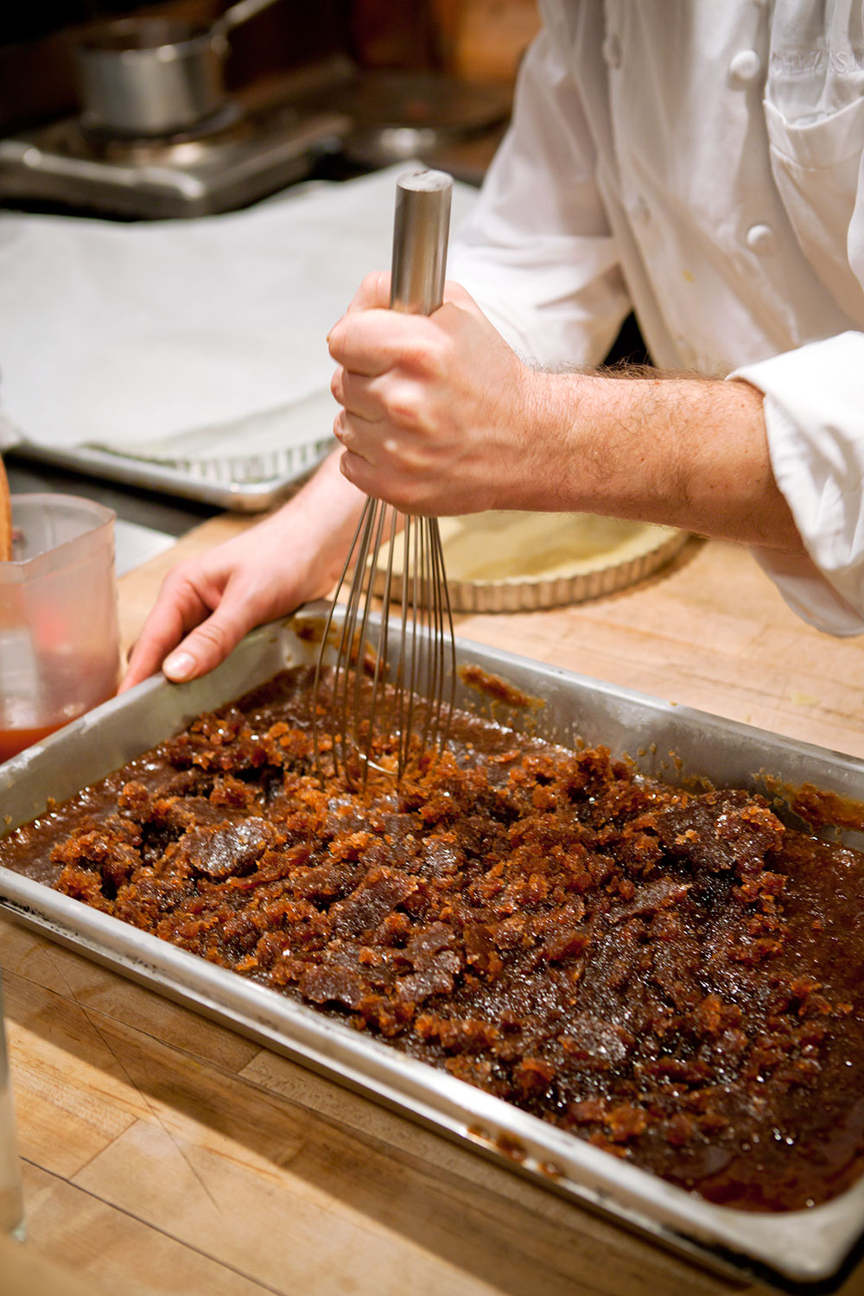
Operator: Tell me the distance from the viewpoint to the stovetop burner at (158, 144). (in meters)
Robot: About 1.997 meters.
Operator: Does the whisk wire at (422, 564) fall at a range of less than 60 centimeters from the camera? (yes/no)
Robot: No.
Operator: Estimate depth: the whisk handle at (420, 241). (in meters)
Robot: About 0.923 meters.
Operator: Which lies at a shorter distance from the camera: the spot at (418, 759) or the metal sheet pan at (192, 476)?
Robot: The spot at (418, 759).
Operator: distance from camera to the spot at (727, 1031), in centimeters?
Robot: About 95.6 centimeters.
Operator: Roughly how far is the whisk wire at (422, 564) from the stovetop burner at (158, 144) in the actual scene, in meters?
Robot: About 0.984 meters.
